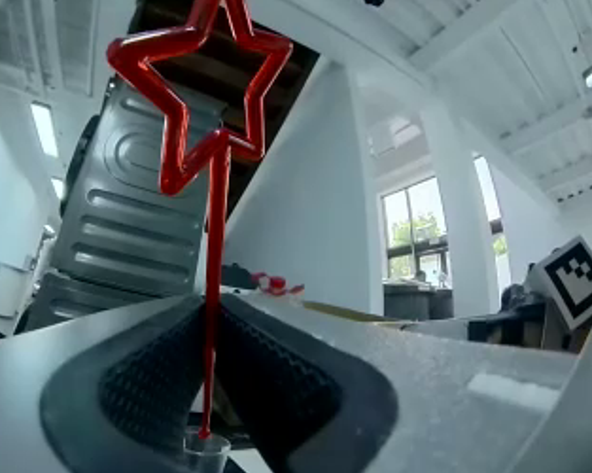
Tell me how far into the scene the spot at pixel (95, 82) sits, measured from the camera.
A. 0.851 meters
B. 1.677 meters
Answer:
B
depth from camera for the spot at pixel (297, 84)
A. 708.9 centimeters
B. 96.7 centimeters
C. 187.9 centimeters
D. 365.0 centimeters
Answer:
C
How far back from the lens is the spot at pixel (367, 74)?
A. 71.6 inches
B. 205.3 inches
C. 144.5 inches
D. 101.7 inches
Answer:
A
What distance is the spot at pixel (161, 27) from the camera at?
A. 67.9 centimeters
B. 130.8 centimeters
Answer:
B
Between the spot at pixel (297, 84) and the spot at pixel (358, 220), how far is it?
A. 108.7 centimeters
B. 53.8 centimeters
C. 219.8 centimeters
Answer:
A
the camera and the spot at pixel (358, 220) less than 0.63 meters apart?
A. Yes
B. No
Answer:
B
